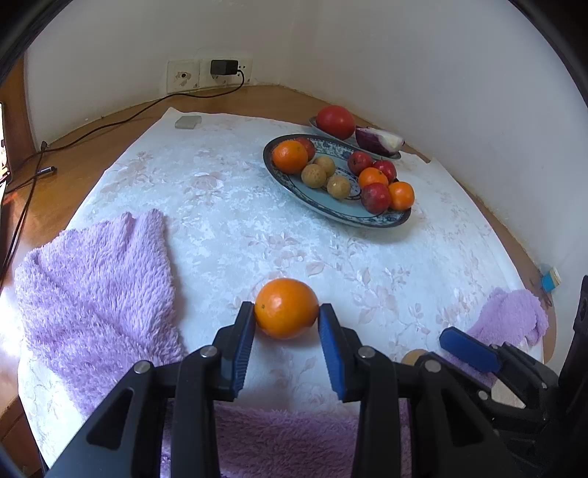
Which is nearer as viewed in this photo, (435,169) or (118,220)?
(118,220)

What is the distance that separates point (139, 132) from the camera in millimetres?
256

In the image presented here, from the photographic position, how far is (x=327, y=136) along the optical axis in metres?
0.310

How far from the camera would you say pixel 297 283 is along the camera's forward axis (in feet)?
0.376

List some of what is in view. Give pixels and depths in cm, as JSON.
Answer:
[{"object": "counter", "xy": [228, 206], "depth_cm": 18.3}]

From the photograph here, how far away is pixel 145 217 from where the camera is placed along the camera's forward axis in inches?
5.69

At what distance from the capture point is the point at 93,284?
103mm

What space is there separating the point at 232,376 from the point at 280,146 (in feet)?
0.653

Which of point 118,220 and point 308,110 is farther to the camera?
point 308,110

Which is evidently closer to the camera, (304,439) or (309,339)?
(304,439)

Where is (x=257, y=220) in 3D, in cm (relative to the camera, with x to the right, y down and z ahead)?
(-2.2, -2.5, 18.0)

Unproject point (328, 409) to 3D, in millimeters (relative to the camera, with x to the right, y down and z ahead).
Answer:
(25, 88, 102)

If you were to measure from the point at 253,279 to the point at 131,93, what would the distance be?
1.644ft

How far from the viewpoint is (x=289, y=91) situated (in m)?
0.585

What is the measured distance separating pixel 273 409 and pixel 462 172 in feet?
2.195

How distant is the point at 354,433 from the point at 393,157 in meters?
0.363

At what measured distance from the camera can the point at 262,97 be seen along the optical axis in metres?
0.463

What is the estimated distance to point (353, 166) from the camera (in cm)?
25.3
